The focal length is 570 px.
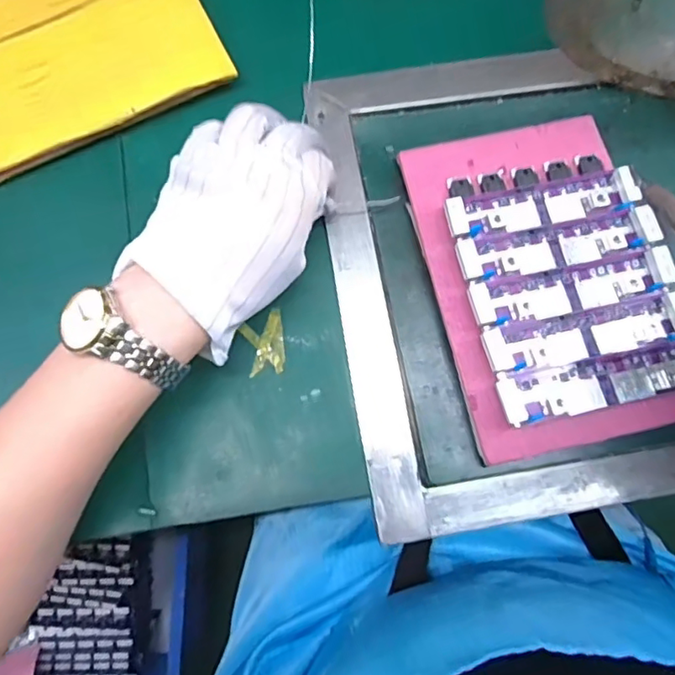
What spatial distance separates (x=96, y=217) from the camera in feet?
1.205

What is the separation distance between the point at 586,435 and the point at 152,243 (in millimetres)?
261

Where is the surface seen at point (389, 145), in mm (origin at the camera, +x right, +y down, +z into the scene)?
(36, -134, 376)

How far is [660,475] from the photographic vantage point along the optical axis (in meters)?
0.348

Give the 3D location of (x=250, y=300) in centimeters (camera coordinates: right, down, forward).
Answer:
(-4.3, -2.0, 28.2)

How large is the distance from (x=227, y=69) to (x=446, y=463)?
28.8cm

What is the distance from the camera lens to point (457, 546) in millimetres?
456

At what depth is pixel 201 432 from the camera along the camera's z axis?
0.339 meters

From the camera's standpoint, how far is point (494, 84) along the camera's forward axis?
0.383m

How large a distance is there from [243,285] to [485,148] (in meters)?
0.201

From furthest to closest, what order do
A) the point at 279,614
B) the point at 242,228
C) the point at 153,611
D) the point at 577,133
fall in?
1. the point at 153,611
2. the point at 279,614
3. the point at 577,133
4. the point at 242,228

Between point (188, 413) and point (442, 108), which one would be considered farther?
point (442, 108)

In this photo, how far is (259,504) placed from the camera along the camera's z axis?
1.093 ft

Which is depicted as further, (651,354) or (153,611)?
(153,611)

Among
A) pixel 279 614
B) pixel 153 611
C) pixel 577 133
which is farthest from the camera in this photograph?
pixel 153 611

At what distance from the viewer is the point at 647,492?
34.5 centimetres

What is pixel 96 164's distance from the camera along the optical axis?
360 millimetres

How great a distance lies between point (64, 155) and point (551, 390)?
33.4 cm

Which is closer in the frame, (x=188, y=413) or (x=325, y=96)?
(x=188, y=413)

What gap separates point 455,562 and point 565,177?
0.278 metres

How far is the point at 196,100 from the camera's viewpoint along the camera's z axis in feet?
1.190

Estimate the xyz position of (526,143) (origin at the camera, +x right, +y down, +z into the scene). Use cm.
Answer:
(12.8, -13.2, 36.9)

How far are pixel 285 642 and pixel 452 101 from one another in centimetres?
41.2
